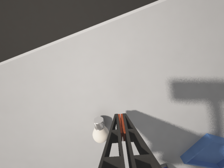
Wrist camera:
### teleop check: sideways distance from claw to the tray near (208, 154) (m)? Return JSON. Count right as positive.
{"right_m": 0.165}

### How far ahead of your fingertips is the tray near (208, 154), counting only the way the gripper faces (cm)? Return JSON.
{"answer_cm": 1.8}

